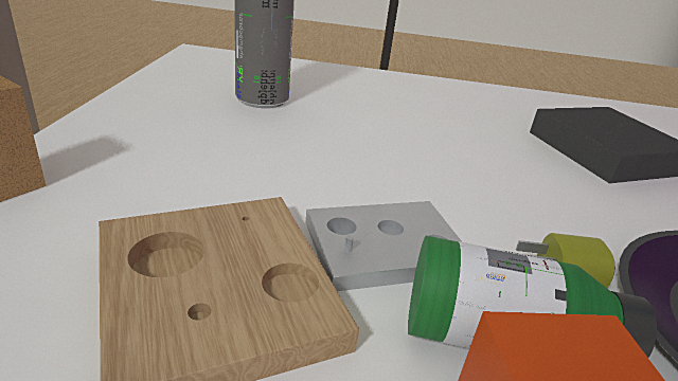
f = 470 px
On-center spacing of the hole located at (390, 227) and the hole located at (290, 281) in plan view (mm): 82 millimeters
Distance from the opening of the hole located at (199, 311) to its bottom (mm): 5 millimeters
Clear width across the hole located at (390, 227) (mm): 16 millimeters
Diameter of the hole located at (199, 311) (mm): 10 millimeters
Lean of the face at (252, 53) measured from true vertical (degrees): 0°
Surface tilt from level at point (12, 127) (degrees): 90°
